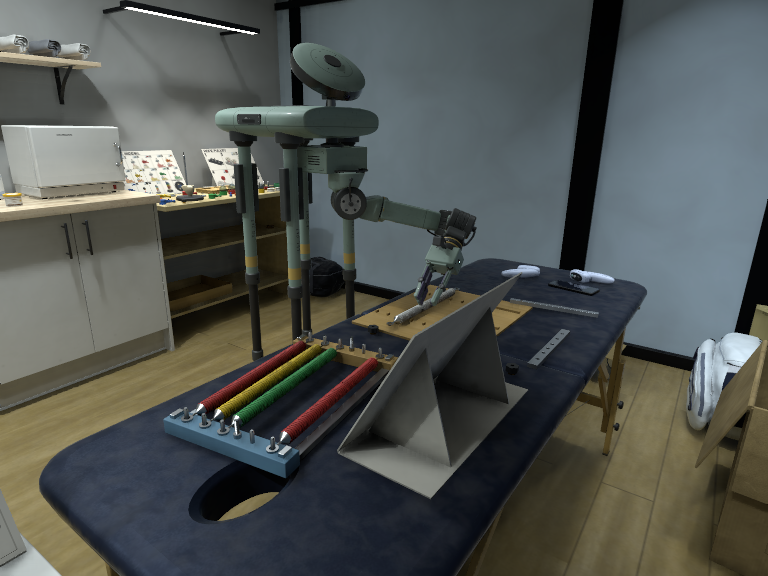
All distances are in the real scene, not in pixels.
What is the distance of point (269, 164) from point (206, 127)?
63.7 cm

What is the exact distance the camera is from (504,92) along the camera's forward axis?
9.793 ft

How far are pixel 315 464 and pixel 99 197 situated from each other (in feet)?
7.367

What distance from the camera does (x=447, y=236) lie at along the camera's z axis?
1323mm

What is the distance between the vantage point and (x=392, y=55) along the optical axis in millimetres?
3341

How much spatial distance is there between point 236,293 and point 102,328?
999 mm

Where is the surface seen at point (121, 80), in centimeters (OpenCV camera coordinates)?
(-156.4, -123.7, 295.7)

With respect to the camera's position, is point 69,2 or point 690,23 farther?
point 69,2

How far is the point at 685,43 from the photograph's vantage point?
95.92 inches

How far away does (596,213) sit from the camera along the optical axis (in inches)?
112.61

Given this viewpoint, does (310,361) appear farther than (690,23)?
No

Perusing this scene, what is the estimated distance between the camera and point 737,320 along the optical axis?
2580 mm

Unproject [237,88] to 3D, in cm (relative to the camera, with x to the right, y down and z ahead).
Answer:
(-107.4, -146.3, 363.8)

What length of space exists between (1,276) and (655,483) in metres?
2.799

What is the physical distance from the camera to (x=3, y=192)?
2384 mm

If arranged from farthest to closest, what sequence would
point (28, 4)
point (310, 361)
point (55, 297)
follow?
1. point (28, 4)
2. point (55, 297)
3. point (310, 361)

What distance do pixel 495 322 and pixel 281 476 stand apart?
0.839 m

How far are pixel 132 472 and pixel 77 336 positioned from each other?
1958 mm

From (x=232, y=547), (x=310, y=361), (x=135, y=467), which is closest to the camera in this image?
(x=232, y=547)

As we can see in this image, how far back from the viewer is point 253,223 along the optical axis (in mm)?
1792

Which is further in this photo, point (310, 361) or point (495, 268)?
point (495, 268)

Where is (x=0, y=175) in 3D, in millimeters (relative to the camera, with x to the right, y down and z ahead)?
(-1829, -537, 2367)

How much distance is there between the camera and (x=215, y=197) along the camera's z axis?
10.049ft
